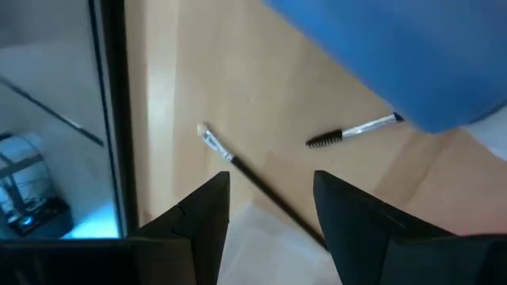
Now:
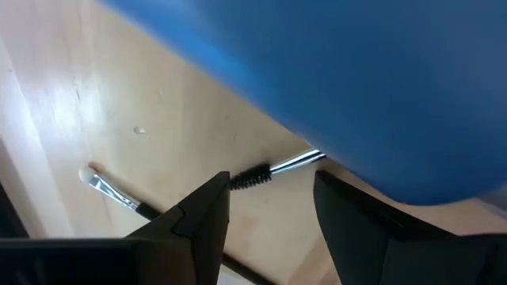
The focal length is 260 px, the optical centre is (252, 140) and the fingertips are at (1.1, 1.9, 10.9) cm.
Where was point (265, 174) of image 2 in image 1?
[337, 137]
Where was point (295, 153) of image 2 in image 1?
[368, 121]
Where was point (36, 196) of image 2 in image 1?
[155, 146]
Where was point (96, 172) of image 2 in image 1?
[208, 129]
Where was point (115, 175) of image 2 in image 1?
[221, 132]
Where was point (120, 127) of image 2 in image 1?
[235, 96]
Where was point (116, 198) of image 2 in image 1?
[218, 151]
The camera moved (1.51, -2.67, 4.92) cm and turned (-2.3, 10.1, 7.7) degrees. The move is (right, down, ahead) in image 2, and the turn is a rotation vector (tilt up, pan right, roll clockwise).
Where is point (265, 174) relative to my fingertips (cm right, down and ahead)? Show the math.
Same point in image 1: (337, 137)
Lens distortion: small
Without the rotation = (337, 137) rotated by (2.3, -10.1, -7.7) degrees = (287, 119)
Shift in y = 119 - 174 = -55 px
Pixels from centre = 119 - 140 = -21 px
Depth = (focal length × move down - pixels from centre × move ahead) / shift = (260 × (-2.67) - (-21) × 4.92) / (-55) = (-694.2 - (-103.32)) / (-55) = -590.88 / (-55) = 10.7 cm
Right of the camera = (x - centre x) × depth / focal length = (265 - 252) × 10.7 / 260 = 0.5 cm
Down from the camera = (y - centre y) × depth / focal length = (174 - 140) × 10.7 / 260 = 1.4 cm
Offset = (right, down, depth) - fingertips = (0.5, 1.4, 10.7) - (1.1, 1.9, 10.9) = (-0.6, -0.5, -0.2) cm
Between the fingers? yes
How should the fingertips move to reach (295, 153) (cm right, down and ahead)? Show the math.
Same point in image 1: (368, 121)
Lens distortion: small
Without the rotation = (368, 121) rotated by (2.3, -10.1, -7.7) degrees = (313, 100)
Shift in y = 100 - 153 = -53 px
Pixels from centre = 100 - 140 = -40 px
Depth = (focal length × move down - pixels from centre × move ahead) / shift = (260 × (-2.67) - (-40) × 4.92) / (-53) = (-694.2 - (-196.8)) / (-53) = -497.4 / (-53) = 9.4 cm
Right of the camera = (x - centre x) × depth / focal length = (295 - 252) × 9.4 / 260 = 1.6 cm
Down from the camera = (y - centre y) × depth / focal length = (153 - 140) × 9.4 / 260 = 0.5 cm
Offset = (right, down, depth) - fingertips = (1.6, 0.5, 9.4) - (1.1, 1.9, 10.9) = (0.5, -1.4, -1.5) cm
Between the fingers? no
